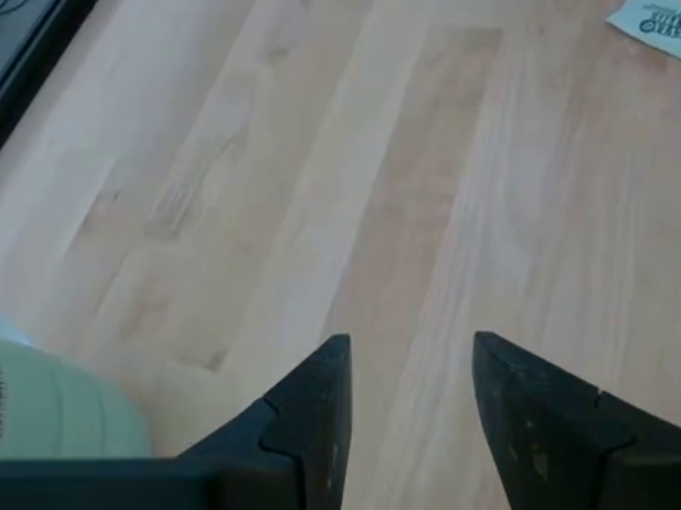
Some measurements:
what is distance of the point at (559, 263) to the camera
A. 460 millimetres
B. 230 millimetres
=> B.
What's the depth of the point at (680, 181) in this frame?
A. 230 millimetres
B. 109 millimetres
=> A.
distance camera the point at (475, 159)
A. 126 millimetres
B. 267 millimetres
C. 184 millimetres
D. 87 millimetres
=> B.
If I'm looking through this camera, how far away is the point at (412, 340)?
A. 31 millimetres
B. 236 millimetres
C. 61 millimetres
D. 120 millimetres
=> B.
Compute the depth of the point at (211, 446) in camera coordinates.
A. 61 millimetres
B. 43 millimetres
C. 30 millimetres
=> A.
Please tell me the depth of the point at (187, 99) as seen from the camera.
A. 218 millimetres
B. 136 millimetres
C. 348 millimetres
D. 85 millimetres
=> C.
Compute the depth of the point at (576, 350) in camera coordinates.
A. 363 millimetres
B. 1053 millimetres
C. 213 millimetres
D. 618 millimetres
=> C.
